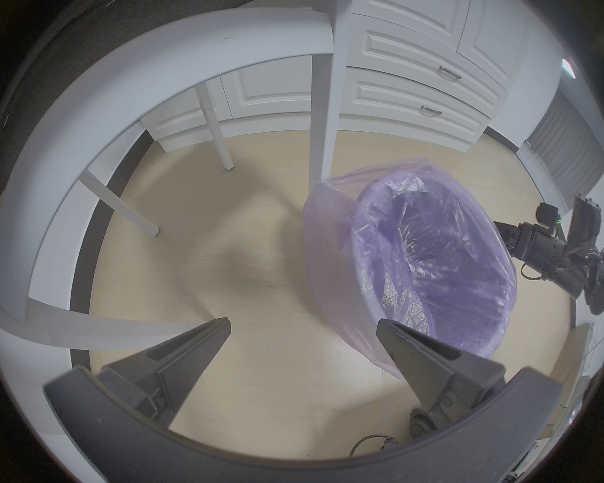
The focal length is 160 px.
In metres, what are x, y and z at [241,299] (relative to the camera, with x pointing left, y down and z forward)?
(0.137, 0.130, 0.343)

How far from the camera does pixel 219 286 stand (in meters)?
0.355

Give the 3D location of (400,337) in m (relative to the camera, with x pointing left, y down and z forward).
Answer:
(-0.048, 0.046, 0.064)

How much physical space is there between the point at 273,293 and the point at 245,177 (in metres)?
0.371

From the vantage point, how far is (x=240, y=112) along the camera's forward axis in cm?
48.7

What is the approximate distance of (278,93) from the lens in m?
0.437

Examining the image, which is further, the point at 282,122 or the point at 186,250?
the point at 282,122

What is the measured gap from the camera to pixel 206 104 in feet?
0.943

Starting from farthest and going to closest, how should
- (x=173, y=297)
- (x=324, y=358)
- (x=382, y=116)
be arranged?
(x=382, y=116)
(x=173, y=297)
(x=324, y=358)

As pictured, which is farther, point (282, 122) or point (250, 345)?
point (282, 122)

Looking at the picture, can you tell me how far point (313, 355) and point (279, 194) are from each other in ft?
1.354

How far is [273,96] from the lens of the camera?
1.471 feet

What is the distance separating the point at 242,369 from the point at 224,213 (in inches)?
15.48

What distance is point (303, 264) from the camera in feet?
1.229

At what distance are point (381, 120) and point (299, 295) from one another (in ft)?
2.397

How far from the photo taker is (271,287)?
35.4 cm

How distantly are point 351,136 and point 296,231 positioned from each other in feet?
1.595

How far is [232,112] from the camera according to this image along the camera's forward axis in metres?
0.482

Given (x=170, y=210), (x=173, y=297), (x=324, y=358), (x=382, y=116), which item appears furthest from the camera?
(x=382, y=116)

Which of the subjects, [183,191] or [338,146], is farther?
[338,146]

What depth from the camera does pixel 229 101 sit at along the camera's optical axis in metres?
0.437

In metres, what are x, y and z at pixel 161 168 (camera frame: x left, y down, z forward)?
(0.623, -0.328, 0.541)

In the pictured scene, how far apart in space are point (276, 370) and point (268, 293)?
0.542ft
